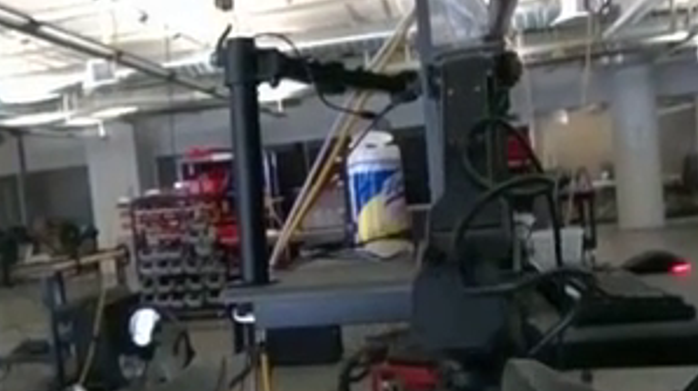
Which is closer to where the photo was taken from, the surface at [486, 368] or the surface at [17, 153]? The surface at [486, 368].
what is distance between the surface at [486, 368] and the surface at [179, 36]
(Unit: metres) About 5.45 m.
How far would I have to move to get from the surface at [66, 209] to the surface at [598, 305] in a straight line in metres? About 4.72 m.
